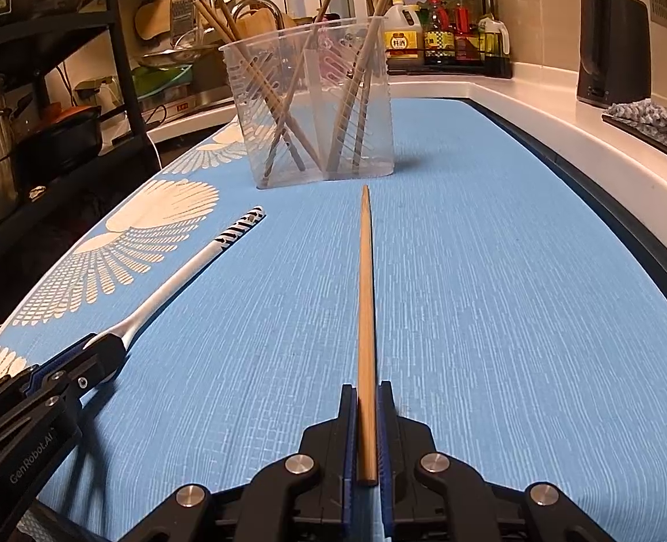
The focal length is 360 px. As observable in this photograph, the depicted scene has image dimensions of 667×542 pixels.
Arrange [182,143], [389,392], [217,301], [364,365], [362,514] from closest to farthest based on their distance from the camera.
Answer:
1. [362,514]
2. [389,392]
3. [364,365]
4. [217,301]
5. [182,143]

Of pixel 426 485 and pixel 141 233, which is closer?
pixel 426 485

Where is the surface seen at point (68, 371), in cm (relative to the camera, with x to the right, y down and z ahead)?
(-12.7, 4.3, 12.8)

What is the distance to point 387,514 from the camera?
2.45 inches

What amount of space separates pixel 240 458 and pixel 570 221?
25.4 cm

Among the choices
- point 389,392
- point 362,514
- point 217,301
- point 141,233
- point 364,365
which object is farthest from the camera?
point 141,233

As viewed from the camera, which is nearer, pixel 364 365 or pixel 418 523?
pixel 418 523

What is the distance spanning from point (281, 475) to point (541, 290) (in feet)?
0.510

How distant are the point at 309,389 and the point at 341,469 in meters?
0.060

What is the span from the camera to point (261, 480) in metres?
0.069

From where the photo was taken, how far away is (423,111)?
568 millimetres

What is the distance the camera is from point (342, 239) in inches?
9.13

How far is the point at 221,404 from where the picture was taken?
13.3 cm

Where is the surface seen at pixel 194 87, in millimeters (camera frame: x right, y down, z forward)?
(-564, -747, 1206)

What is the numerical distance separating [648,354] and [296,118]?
1.063 feet

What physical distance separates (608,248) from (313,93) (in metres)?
0.271

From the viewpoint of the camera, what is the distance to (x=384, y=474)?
73 millimetres

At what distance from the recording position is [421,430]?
0.090 meters

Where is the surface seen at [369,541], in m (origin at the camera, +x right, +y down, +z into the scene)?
(0.009, 0.080, 0.082)

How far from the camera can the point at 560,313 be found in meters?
0.146

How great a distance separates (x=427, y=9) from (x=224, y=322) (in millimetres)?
1214

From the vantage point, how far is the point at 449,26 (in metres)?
0.907

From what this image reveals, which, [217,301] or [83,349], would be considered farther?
[217,301]
